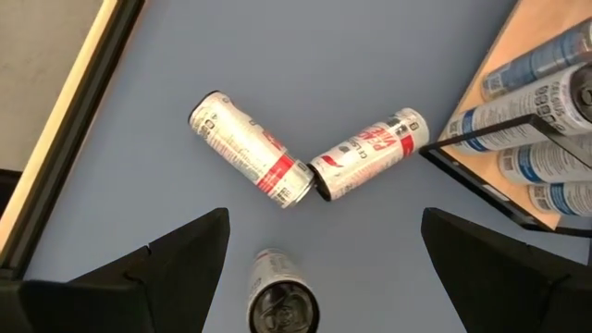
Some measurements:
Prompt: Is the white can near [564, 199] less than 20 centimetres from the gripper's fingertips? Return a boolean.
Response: false

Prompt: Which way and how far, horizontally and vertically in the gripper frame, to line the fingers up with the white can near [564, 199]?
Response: To line the gripper up with the white can near [564, 199] in its own frame, it should move 29.9 centimetres to the right and 9.6 centimetres down.

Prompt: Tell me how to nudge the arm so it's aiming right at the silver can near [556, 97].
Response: Roughly 20.2 centimetres to the right and 2.7 centimetres up.

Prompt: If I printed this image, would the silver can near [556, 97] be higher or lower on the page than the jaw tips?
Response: In the image, the silver can near [556, 97] appears higher than the jaw tips.

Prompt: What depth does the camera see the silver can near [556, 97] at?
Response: Roughly 24.4 centimetres.

